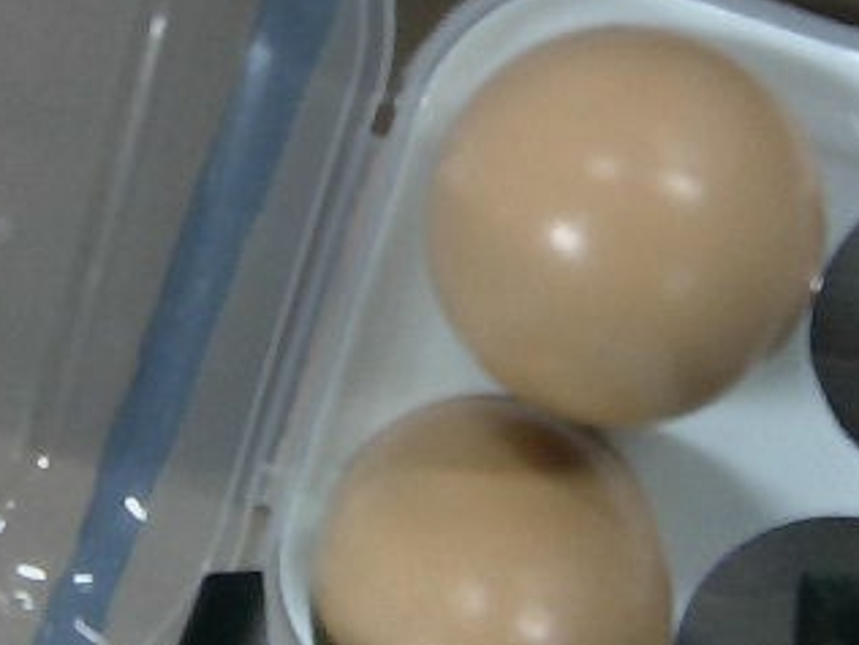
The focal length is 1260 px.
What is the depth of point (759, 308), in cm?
12.2
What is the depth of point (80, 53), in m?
0.175
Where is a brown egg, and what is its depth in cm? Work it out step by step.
Pixel: (490, 575)
Opposite edges: (313, 606), (670, 606)
Span in pixels = 670 - 313 = 357 px
True span ≈ 3.9 cm
Depth = focal length × true span / span in pixels = 1260 × 3.9 / 357 = 13.8 cm
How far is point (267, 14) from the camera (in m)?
0.172
